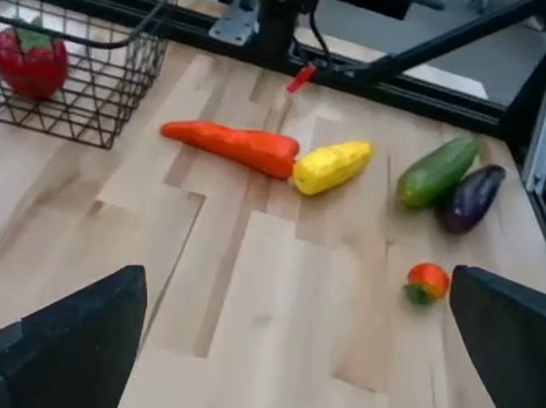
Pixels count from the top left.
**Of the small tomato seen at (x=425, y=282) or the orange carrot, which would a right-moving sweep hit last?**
The small tomato.

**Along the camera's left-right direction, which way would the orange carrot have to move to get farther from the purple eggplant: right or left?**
Left.

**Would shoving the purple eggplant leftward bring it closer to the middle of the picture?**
Yes.

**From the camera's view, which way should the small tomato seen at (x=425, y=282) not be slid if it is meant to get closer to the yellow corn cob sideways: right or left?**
Right.

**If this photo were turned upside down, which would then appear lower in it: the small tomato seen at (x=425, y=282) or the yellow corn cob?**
The yellow corn cob.

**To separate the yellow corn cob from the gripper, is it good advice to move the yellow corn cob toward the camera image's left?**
No.

